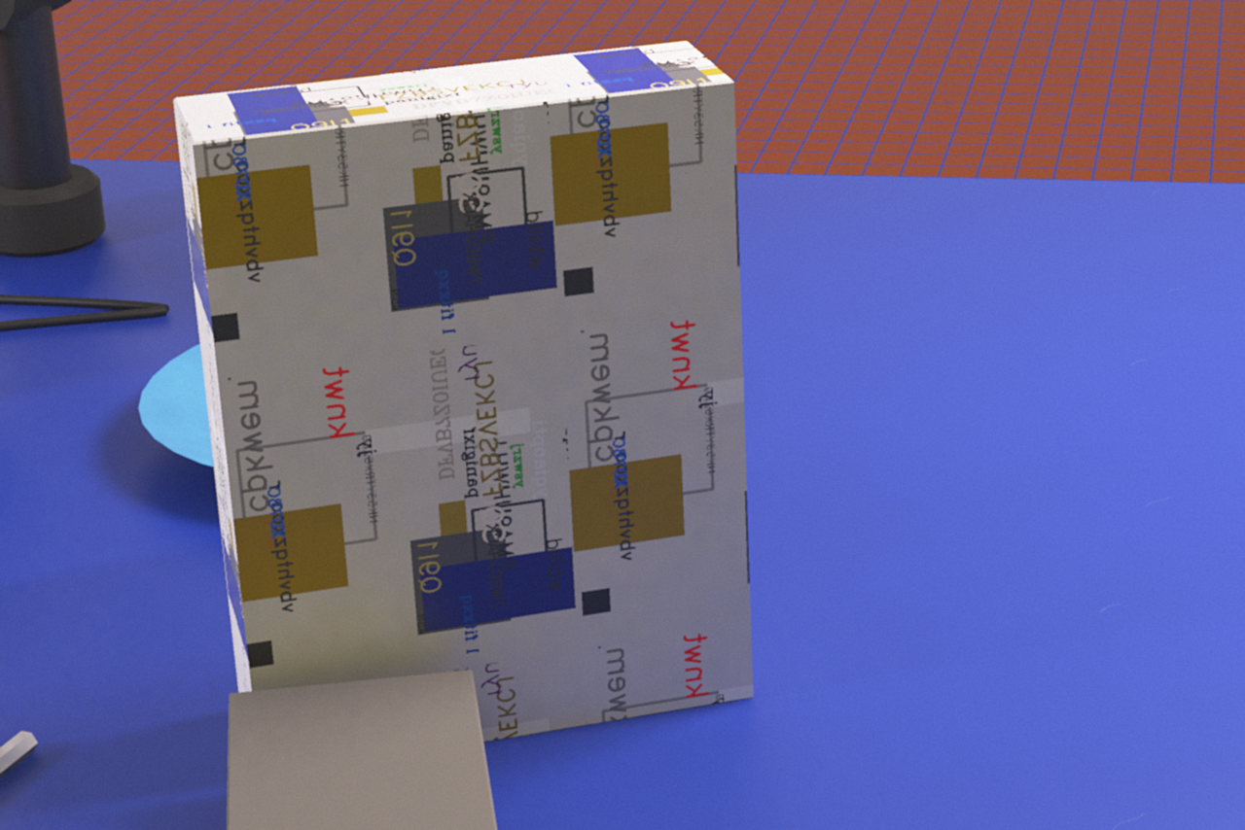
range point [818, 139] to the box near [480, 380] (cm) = 330
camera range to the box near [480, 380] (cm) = 94
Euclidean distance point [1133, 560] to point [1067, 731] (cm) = 14
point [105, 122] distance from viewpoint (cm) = 445
